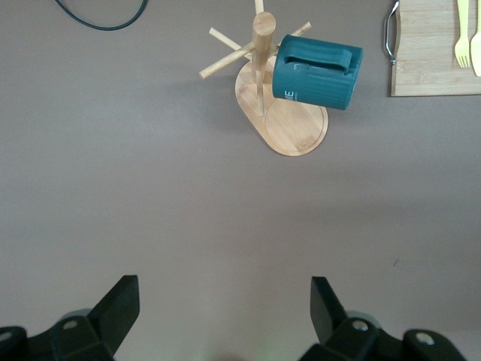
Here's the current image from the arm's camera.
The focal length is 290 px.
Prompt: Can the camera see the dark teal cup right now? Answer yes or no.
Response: Yes

